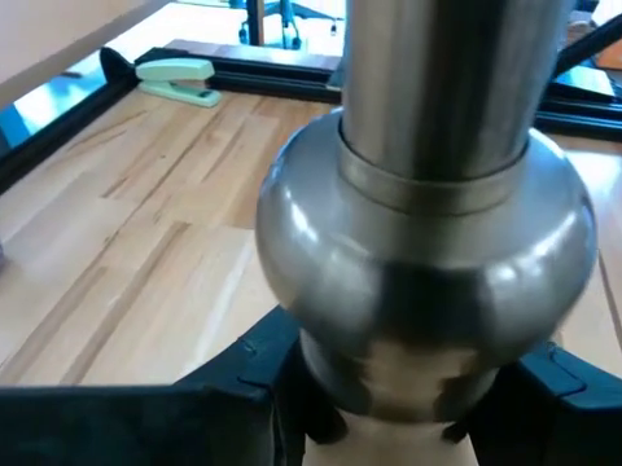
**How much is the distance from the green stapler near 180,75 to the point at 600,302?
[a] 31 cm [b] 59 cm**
[b]

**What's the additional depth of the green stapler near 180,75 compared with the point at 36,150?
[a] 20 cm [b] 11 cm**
[b]

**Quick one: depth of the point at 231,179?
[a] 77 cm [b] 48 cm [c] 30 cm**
[b]

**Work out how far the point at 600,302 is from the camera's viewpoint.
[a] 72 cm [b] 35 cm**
[b]

